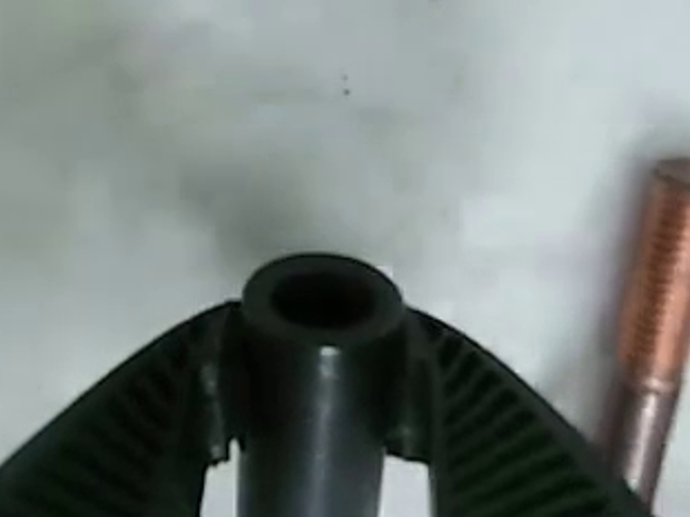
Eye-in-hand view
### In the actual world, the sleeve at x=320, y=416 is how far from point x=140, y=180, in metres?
0.039 m

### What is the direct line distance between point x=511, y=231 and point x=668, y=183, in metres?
0.021 m

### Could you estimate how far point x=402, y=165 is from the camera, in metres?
0.127 m

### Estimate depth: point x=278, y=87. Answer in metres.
0.122 m

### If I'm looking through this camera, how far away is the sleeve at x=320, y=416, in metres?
0.119 m

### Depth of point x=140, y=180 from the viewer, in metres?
0.131 m

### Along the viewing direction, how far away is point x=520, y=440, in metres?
0.107 m

